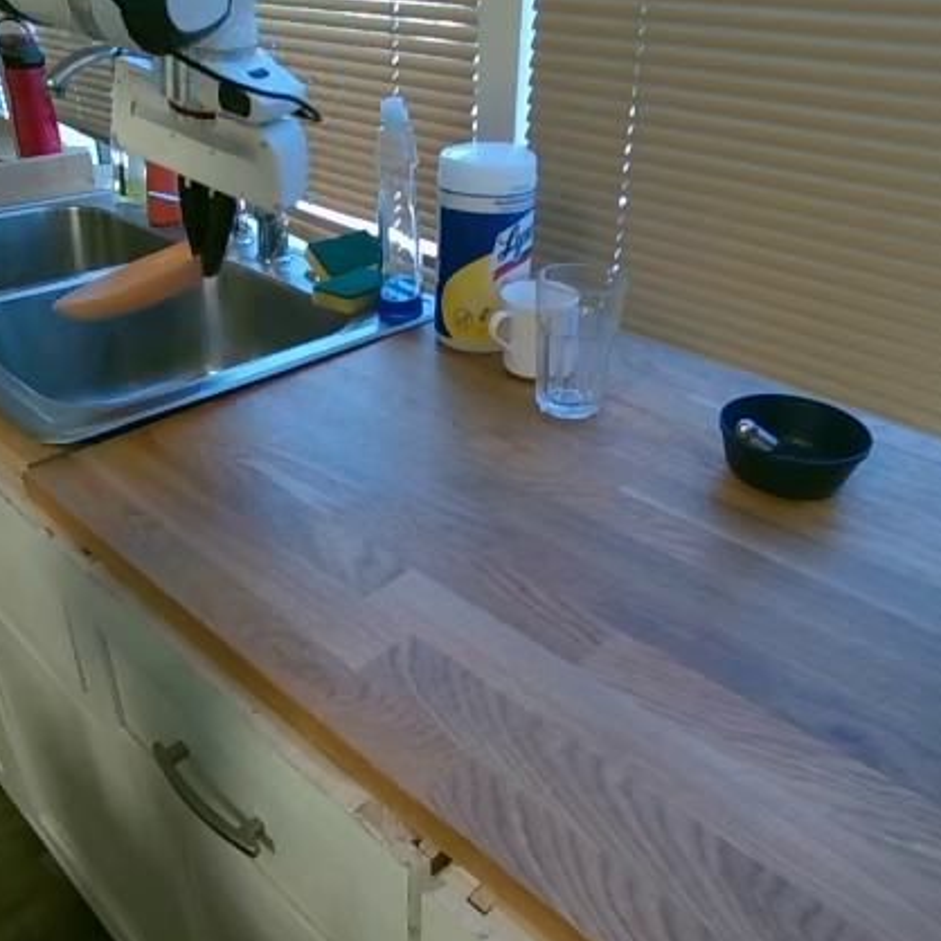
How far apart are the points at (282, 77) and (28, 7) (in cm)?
18.5
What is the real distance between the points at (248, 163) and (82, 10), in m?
0.171
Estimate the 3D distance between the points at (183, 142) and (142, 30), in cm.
16.4
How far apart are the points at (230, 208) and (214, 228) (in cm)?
2.3
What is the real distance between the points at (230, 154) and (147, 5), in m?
0.162
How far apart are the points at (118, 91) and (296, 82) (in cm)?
16.9
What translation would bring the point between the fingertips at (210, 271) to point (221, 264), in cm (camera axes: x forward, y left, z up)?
-0.4, -1.2, 0.6
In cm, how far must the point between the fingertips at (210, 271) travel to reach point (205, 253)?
2.8
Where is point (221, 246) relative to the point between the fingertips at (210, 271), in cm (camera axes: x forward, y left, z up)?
-2.3, -1.6, 1.8
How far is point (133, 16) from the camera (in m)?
0.581
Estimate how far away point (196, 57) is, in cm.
67.6
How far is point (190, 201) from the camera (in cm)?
79.5
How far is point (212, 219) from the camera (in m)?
0.792
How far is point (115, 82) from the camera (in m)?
0.758
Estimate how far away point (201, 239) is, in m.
0.814
